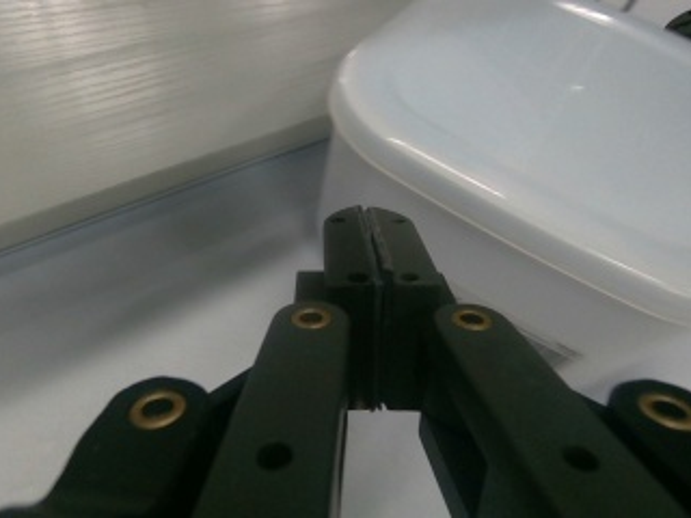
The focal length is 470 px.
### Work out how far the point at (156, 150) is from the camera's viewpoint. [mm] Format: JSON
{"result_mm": 152}

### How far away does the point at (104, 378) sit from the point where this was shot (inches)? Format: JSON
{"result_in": 4.8}

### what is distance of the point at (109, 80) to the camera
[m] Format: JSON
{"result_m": 0.167}

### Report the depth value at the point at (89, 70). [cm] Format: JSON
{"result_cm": 16.9}

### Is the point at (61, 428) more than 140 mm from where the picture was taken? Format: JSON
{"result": false}

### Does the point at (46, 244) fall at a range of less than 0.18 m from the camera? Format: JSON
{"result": true}

